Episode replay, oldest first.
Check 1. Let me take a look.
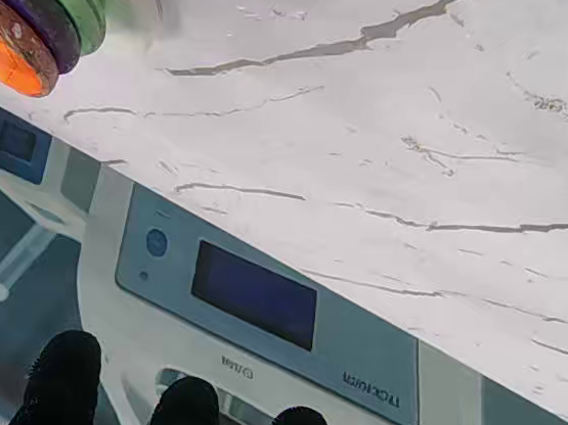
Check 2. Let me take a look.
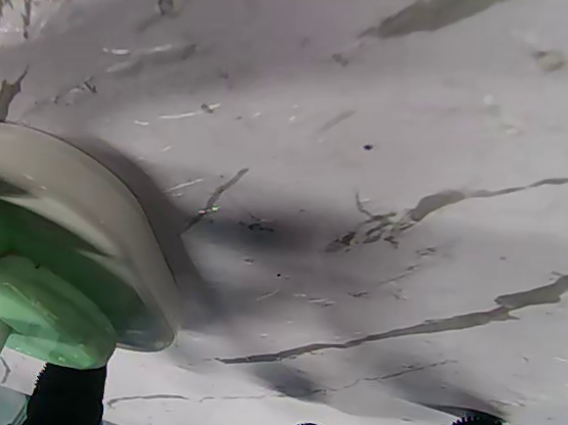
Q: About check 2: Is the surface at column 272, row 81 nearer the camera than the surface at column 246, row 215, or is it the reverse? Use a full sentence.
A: For the surface at column 272, row 81 versus the surface at column 246, row 215, closer to the camera is the surface at column 272, row 81.
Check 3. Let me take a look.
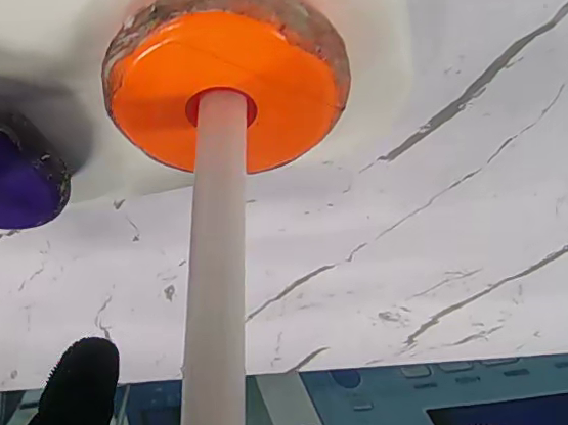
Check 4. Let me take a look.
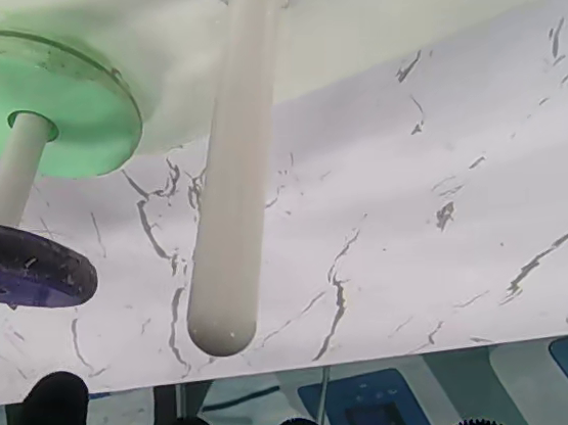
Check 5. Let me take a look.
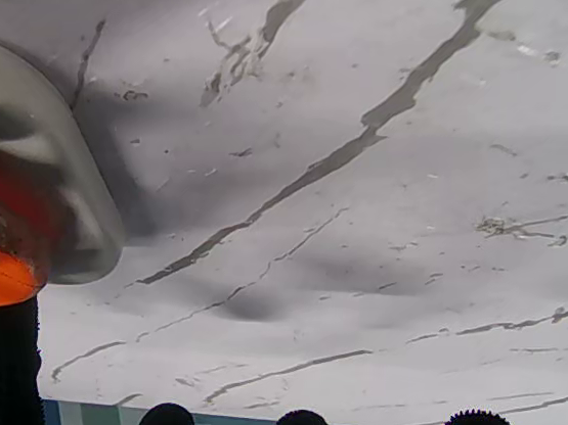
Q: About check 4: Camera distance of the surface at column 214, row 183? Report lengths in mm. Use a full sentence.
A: The distance between the camera and the surface at column 214, row 183 comes out to 91 millimeters.
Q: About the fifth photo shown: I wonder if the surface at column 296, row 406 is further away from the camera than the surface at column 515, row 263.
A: yes
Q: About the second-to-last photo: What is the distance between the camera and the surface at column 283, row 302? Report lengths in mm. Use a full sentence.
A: Along the camera's viewing axis, the surface at column 283, row 302 is 290 millimeters out.
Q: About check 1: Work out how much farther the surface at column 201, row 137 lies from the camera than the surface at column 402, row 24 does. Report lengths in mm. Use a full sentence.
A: The offset in depth of the surface at column 201, row 137 relative to the surface at column 402, row 24 is 119 millimeters.
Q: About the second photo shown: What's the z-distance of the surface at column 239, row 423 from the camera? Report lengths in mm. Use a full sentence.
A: The surface at column 239, row 423 appears at a camera distance of 234 millimeters.
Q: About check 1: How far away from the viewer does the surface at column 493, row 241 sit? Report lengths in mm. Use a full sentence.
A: In camera coordinates, the surface at column 493, row 241 has a depth of 213 millimeters.
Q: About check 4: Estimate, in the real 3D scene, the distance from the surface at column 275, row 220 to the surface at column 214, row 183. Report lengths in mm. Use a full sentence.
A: A straight line from the surface at column 275, row 220 to the surface at column 214, row 183 would be 139 millimeters long.
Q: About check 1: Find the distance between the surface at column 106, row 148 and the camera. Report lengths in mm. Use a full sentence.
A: From the look of it, the surface at column 106, row 148 is 357 millimeters from the camera.
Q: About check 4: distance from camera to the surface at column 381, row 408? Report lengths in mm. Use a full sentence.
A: The distance between the lens and the surface at column 381, row 408 is 528 millimeters.
